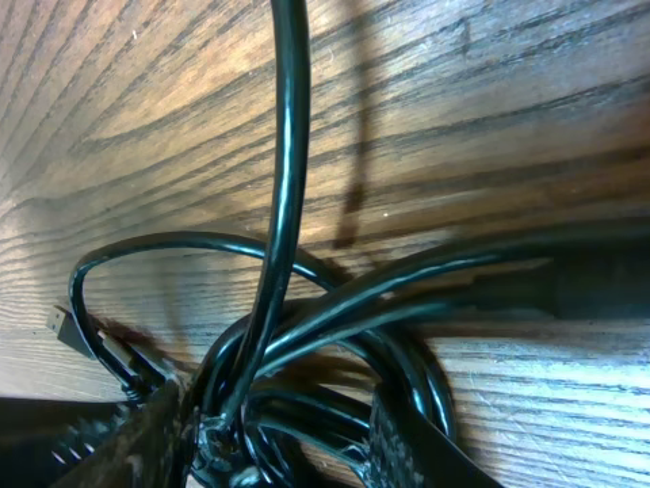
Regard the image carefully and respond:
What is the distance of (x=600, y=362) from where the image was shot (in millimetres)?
86

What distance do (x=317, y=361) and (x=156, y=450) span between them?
0.07m

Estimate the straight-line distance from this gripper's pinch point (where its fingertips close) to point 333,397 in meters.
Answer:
0.03

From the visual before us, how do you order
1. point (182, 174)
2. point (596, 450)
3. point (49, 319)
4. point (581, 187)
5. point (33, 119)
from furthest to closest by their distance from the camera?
1. point (49, 319)
2. point (33, 119)
3. point (182, 174)
4. point (596, 450)
5. point (581, 187)

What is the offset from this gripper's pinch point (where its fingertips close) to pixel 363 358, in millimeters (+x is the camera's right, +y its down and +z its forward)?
(17, -6, 14)

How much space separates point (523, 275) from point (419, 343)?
0.03 m

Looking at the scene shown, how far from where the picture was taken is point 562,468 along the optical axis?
102mm

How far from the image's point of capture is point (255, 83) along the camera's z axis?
0.10m

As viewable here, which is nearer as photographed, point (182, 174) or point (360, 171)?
point (360, 171)

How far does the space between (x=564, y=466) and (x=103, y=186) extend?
0.15 m

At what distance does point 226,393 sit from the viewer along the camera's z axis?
4.66 inches

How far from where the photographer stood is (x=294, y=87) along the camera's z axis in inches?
3.25

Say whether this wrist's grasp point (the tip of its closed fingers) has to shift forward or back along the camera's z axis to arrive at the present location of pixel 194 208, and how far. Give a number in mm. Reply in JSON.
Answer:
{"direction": "forward", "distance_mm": 31}

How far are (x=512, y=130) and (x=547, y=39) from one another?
0.046 ft

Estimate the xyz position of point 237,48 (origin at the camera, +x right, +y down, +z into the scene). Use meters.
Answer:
(-0.019, -0.042, 0.092)

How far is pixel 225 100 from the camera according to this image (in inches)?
3.97

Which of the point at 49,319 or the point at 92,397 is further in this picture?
the point at 92,397

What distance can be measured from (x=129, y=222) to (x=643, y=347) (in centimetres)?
14.3

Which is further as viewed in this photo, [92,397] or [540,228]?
[92,397]

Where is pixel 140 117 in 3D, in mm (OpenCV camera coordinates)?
(-52, -35, 119)

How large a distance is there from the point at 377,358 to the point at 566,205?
0.05 metres

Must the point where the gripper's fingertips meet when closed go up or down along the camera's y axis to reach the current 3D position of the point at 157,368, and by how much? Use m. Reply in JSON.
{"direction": "down", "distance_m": 0.022}

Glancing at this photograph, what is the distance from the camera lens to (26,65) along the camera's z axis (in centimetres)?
13.6

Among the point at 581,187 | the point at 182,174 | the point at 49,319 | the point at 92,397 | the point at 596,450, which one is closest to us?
the point at 581,187

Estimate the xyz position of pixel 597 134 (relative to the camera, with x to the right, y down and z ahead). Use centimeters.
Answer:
(4.1, -1.6, 6.8)

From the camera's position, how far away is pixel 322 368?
12.7 centimetres

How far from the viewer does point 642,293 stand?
0.249 ft
